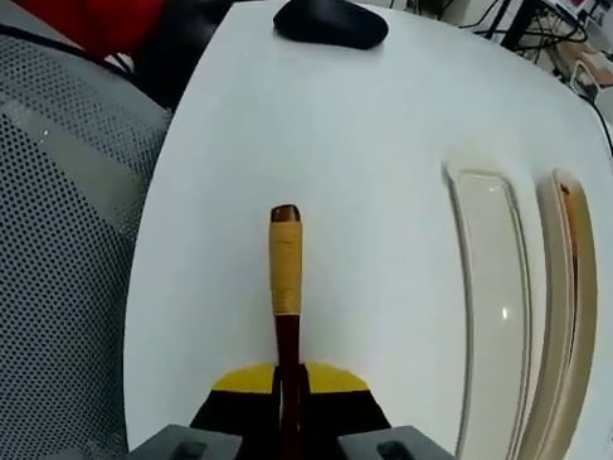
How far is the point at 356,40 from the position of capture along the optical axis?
0.180 m

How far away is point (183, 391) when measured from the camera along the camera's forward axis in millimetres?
109

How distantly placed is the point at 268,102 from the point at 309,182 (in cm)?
6.8

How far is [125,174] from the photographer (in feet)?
0.461

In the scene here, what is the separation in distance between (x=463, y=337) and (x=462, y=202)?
0.079 meters

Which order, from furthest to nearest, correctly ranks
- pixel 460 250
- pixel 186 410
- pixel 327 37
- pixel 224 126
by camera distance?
pixel 327 37
pixel 224 126
pixel 460 250
pixel 186 410

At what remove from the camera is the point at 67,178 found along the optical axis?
10.3 centimetres

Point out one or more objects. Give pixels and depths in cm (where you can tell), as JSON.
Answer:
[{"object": "black mouse", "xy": [330, 22], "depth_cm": 17.2}, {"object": "wooden spoon", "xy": [287, 282], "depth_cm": 12.2}, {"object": "grey mesh chair", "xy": [8, 242]}, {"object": "cream tray", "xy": [486, 318], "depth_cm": 12.2}, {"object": "white table", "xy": [373, 141], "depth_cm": 15.5}]

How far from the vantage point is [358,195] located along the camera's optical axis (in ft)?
0.470

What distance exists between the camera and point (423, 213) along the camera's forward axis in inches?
5.54

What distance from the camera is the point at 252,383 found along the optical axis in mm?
83

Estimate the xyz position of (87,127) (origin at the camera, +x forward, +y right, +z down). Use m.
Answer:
(0.110, -0.128, -0.064)

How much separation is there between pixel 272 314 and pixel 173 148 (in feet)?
0.401

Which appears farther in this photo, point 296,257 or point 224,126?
point 224,126

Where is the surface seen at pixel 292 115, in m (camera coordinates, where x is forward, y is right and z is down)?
(0.160, -0.008, -0.074)

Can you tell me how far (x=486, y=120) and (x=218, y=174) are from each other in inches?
8.17

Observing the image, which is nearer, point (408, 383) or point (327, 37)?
point (408, 383)

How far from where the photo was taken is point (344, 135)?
0.156m
